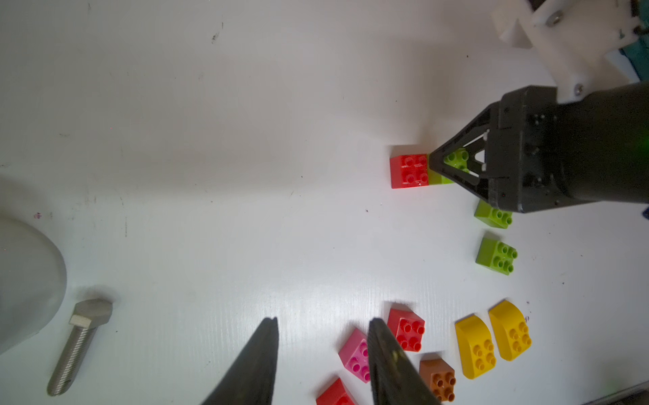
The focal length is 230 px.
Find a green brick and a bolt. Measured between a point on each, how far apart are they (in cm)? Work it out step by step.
Green brick: at (497, 255), depth ≈ 26.9 cm
Bolt: at (93, 311), depth ≈ 17.1 cm
Gap in the image plane ≈ 38.2 cm
Depth gap = 26.9 − 17.1 = 9.8 cm
Straight-line distance = √(gap in the image plane² + depth gap²) = √(38.2² + 9.8²) = 39.4 cm
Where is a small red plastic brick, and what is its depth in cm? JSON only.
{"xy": [409, 166], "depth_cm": 23.3}
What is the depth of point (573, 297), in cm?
32.6
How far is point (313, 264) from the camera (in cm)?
22.9
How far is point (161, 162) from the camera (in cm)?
19.4
